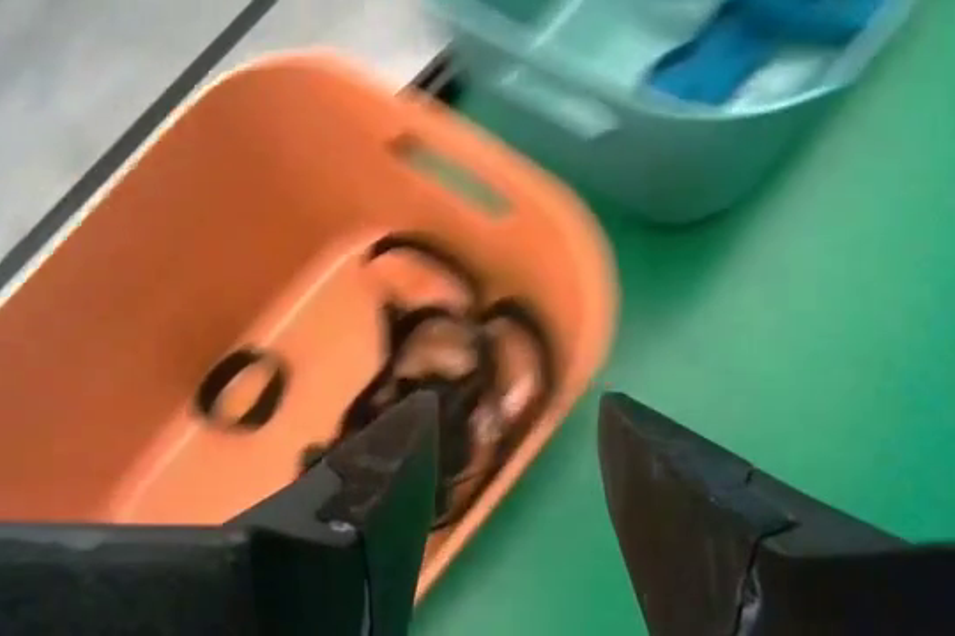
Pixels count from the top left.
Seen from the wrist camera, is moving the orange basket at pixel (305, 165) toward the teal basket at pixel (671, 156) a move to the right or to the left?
right
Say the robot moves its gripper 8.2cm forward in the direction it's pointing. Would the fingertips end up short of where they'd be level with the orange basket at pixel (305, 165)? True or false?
True.
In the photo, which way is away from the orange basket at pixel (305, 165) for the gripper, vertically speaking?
down
